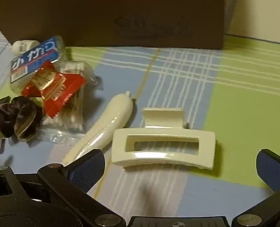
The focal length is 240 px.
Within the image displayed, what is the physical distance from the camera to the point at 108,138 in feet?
0.748

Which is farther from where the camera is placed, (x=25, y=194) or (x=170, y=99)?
(x=170, y=99)

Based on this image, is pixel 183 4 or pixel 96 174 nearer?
pixel 96 174

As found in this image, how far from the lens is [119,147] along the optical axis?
7.96 inches

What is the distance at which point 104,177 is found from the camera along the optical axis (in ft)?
0.728

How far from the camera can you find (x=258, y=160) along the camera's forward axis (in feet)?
0.406

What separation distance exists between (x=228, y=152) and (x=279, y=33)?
16.9 centimetres

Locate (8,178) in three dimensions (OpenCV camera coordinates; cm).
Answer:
(-5.2, 2.6, 8.1)

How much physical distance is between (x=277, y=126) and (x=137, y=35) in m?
0.183

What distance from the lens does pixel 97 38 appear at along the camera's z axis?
294 mm

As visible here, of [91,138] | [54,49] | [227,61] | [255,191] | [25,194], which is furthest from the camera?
[54,49]

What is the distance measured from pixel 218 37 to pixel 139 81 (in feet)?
0.326

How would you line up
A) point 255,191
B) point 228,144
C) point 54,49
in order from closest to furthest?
1. point 255,191
2. point 228,144
3. point 54,49

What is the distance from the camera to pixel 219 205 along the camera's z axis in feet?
0.604

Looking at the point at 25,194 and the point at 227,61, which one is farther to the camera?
the point at 227,61

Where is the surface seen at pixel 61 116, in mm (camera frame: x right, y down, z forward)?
(-82, 5, 244)

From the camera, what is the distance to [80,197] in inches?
2.96

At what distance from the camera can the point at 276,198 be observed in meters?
0.065

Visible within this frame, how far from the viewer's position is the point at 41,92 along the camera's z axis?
22.5cm

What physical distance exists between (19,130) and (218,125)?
20.7 cm

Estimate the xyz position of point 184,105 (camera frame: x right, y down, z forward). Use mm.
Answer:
(44, -8, 237)

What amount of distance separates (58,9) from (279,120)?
273mm

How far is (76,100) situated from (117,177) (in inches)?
3.53
